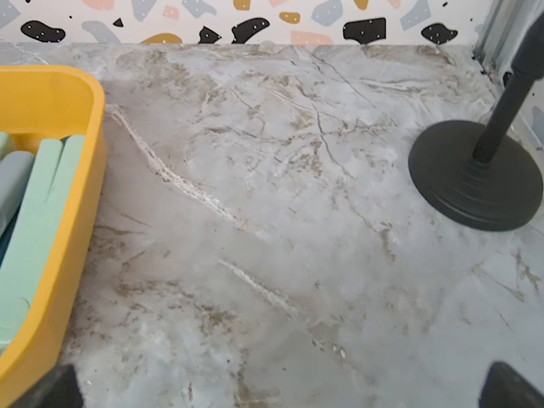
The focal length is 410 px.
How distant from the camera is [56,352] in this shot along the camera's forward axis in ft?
0.84

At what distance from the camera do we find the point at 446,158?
364 mm

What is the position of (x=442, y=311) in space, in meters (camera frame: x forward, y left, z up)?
(0.302, -0.122, -0.070)

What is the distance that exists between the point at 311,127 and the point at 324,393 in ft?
0.74

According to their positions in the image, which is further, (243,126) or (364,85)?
(364,85)

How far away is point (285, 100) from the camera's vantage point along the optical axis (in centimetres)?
42.9

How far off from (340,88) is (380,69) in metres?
0.06

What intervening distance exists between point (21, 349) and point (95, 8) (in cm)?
39.3

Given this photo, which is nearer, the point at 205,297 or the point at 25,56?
the point at 205,297

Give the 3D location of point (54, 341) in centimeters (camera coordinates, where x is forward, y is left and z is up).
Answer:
(25.0, 12.4, -7.1)

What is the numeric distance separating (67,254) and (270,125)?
8.51 inches

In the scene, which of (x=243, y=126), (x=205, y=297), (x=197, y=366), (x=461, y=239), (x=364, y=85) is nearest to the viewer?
(x=197, y=366)

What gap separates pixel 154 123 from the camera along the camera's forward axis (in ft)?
1.31

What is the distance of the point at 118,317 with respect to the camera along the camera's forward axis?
11.55 inches

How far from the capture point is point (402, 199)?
357 mm

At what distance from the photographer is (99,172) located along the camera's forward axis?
12.60 inches

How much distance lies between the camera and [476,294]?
310mm

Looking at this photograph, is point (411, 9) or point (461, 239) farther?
point (411, 9)

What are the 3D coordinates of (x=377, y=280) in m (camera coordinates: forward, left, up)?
(0.313, -0.079, -0.051)

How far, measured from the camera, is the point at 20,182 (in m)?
0.29

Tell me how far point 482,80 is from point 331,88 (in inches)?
7.07

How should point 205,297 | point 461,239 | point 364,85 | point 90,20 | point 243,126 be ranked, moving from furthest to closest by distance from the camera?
point 90,20 > point 364,85 > point 243,126 > point 461,239 > point 205,297

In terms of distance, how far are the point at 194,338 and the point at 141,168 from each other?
0.15m
